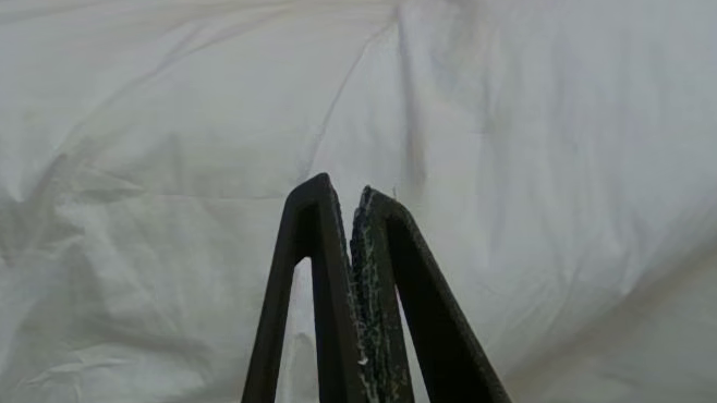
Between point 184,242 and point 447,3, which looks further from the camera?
point 447,3

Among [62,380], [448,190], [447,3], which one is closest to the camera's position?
[448,190]

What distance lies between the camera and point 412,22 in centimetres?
61.2

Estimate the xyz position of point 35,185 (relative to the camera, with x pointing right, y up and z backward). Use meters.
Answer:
(-0.244, 0.012, -0.512)

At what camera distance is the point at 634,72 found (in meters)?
0.530

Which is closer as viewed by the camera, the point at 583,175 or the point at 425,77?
the point at 583,175

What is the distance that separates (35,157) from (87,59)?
0.334 feet

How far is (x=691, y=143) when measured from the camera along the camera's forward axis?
1.650ft

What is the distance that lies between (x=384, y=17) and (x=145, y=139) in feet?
0.819

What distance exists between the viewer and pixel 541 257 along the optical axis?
477 mm

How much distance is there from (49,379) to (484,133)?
382 mm

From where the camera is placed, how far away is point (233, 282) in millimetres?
512

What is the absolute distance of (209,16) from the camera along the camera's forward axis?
2.066ft

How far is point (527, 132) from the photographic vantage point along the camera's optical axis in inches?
20.03

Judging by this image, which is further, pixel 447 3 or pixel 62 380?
pixel 447 3

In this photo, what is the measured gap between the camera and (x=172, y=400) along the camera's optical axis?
0.514m

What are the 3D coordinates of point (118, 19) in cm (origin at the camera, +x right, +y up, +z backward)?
(-21.8, 16.4, -62.6)

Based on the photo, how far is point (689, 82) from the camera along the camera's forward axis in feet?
1.723

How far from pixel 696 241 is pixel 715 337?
14.2 centimetres

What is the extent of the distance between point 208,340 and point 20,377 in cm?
15.8

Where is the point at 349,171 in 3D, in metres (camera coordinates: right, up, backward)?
(-0.008, 0.021, -0.518)

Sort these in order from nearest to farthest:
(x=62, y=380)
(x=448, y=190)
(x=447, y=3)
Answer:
(x=448, y=190) < (x=62, y=380) < (x=447, y=3)

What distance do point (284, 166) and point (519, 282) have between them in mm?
185
